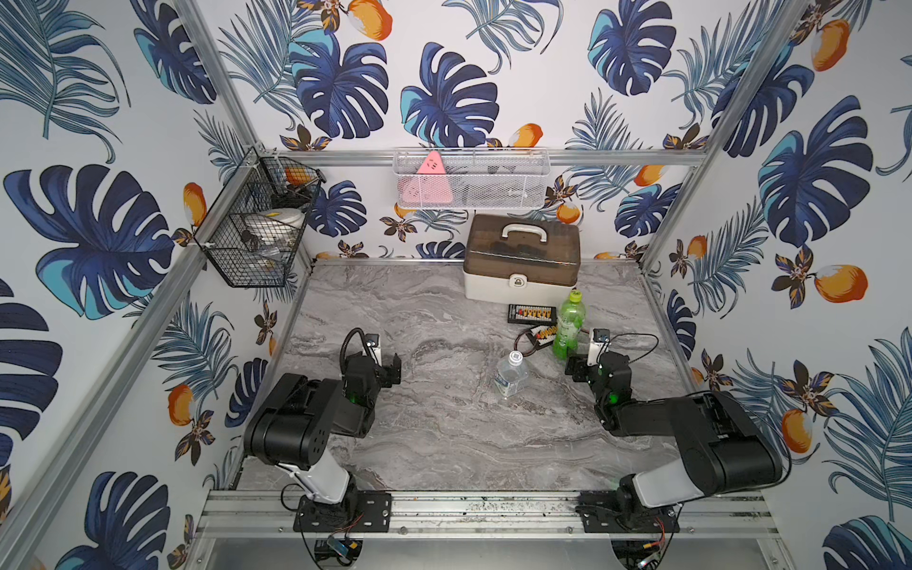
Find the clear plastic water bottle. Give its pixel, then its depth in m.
(509, 378), 0.820 m
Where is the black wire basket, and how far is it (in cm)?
(251, 238), 83.7 cm
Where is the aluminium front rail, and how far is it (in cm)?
(441, 514), 77.1 cm
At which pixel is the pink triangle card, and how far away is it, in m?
(430, 186), 0.891 m
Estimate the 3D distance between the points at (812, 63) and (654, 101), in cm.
27.2
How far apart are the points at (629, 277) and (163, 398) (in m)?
1.284
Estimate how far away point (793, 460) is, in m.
0.710
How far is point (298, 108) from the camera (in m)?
0.869
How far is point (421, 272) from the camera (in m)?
1.210
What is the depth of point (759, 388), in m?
0.795
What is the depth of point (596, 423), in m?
0.885
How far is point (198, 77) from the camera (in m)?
0.759
